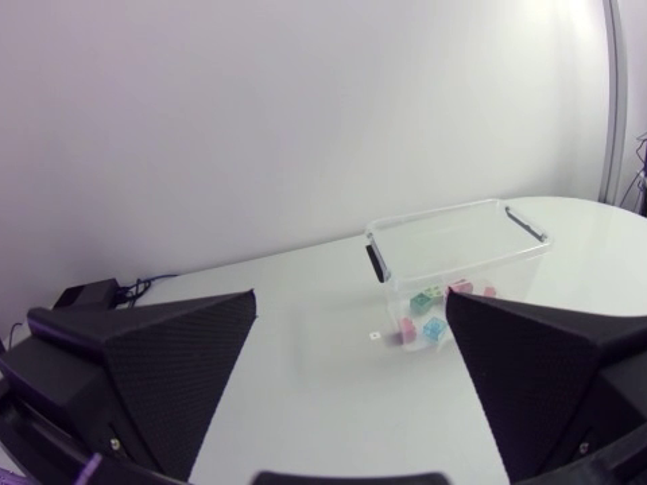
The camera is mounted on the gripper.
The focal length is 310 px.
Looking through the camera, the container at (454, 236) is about 54.7cm away.
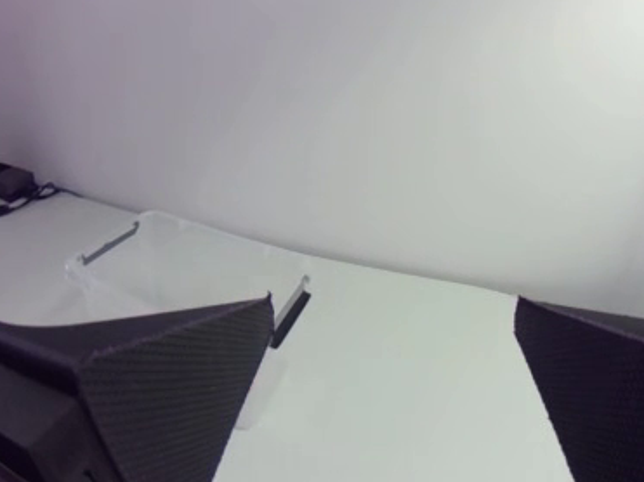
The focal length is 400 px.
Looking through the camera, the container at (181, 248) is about 55.8cm away.
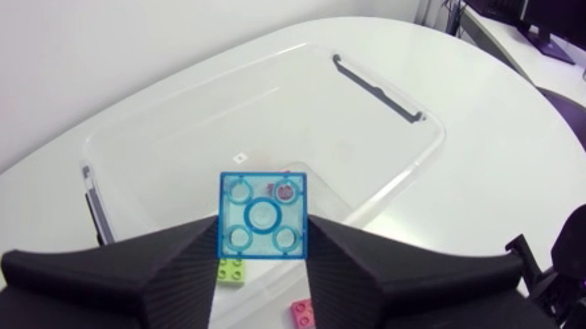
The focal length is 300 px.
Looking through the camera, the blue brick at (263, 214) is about 10.4cm away.
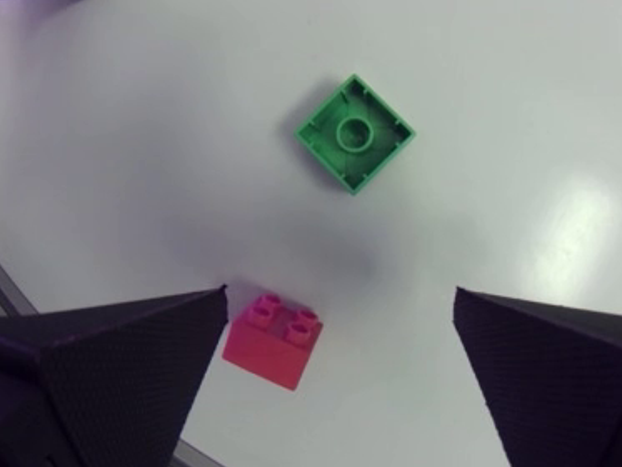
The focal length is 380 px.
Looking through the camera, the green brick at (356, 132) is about 13.9cm away.
